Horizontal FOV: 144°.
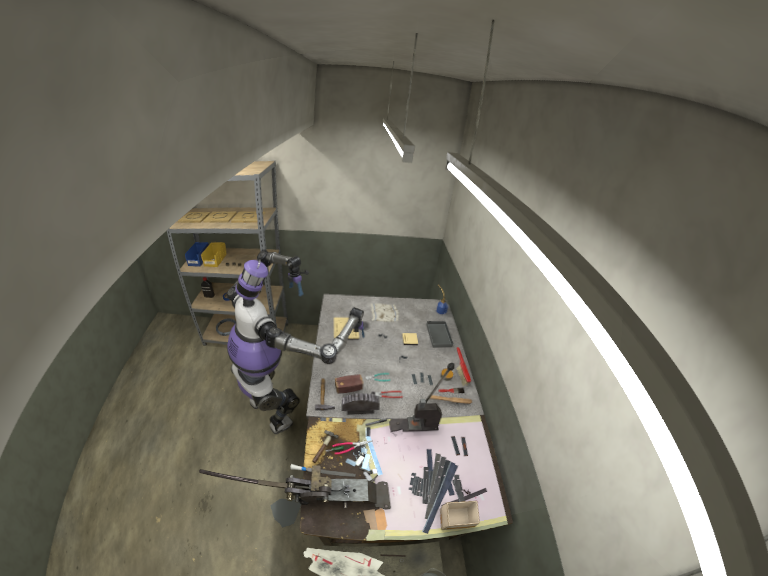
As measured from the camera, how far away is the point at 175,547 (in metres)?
1.222

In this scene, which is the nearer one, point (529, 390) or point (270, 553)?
point (529, 390)

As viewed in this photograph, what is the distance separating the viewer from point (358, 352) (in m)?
1.949

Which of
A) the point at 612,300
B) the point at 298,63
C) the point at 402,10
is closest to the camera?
the point at 612,300

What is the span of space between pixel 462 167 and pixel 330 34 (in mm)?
772

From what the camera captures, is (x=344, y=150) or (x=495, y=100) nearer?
(x=495, y=100)

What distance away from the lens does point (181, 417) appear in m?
2.124

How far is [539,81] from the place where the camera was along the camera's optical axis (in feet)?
3.628

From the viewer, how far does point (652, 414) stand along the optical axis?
7.10 inches

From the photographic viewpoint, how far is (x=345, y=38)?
3.031ft

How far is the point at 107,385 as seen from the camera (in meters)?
2.057

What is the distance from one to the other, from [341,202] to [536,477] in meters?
2.398

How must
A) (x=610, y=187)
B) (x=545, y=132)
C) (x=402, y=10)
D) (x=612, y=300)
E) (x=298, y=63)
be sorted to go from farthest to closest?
(x=298, y=63) → (x=545, y=132) → (x=610, y=187) → (x=402, y=10) → (x=612, y=300)

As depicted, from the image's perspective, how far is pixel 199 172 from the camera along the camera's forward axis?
2.000 ft

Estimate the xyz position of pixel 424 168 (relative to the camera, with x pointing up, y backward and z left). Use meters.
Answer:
(0.996, -2.392, -0.337)

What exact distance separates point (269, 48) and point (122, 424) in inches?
122.28

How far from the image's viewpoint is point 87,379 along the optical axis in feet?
5.814

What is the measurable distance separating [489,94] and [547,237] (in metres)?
1.863

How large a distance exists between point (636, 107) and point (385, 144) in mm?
1926

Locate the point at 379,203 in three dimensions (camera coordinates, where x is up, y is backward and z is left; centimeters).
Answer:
(72.9, -256.0, 3.9)

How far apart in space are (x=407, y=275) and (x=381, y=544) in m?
2.386

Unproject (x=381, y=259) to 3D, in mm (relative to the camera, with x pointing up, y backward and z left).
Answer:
(271, -2888, 24)

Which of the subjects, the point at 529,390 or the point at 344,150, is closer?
the point at 529,390
